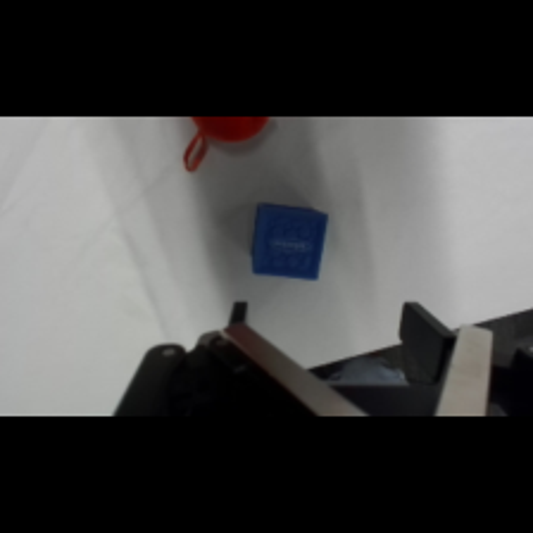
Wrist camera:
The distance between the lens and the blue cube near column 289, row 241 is 22.8 cm.
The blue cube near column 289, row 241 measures 5.5 cm across.
